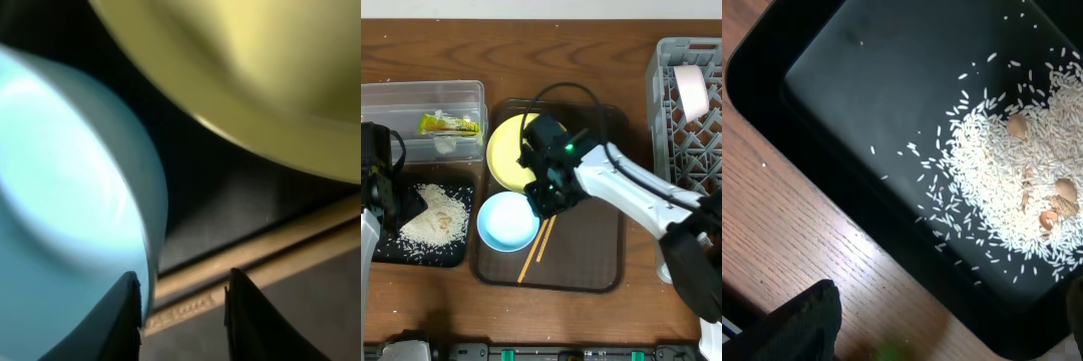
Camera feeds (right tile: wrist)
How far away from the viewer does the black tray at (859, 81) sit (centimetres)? 23.2 centimetres
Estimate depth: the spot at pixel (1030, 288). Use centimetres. 23.5 centimetres
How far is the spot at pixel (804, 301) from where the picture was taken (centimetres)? 8.4 centimetres
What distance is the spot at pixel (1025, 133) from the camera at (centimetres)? 20.9 centimetres
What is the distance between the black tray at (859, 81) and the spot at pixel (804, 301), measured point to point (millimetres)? 178 millimetres
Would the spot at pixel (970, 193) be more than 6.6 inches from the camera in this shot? yes
